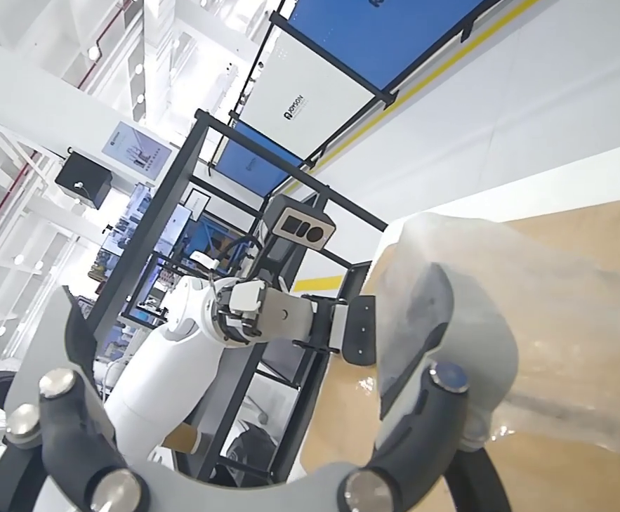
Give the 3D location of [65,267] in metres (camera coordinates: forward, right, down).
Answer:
(4.811, -3.827, 0.236)

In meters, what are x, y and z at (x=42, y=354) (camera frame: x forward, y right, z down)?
(0.079, -0.069, 0.027)

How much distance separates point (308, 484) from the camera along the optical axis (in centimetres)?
6.2

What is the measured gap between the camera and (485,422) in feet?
0.266

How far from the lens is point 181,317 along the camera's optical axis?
1.283ft

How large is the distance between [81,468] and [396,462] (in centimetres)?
5.9

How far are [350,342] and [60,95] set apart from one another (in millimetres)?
4154

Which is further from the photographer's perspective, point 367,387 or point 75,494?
point 367,387

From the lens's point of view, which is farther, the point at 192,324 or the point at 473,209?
the point at 473,209

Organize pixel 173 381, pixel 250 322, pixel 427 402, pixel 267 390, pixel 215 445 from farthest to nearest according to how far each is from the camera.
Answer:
pixel 267 390
pixel 215 445
pixel 173 381
pixel 250 322
pixel 427 402

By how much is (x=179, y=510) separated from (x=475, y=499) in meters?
0.063

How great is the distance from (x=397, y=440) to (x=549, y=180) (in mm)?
491

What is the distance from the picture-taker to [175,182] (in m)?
0.689

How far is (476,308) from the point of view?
3.44 inches

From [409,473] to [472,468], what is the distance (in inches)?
1.05

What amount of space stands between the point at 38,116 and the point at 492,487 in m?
4.266

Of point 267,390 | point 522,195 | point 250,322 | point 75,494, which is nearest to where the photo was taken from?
point 75,494

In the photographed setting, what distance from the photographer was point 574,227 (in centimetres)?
21.4

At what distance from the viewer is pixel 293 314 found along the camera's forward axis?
0.302 m

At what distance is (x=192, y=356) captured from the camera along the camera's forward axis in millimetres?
378

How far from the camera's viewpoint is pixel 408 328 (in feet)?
0.316

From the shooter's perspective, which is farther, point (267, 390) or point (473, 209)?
point (267, 390)

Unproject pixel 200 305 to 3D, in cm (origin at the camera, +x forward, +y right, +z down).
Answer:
(36.4, -12.2, 6.1)
